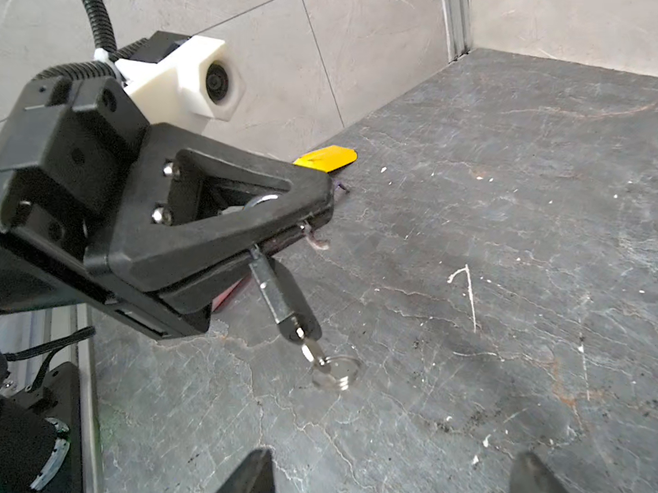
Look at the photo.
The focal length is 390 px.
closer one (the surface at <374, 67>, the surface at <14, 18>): the surface at <14, 18>
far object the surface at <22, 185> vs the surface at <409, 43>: the surface at <409, 43>
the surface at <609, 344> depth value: 24.5cm
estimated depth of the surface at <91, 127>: 15.9cm
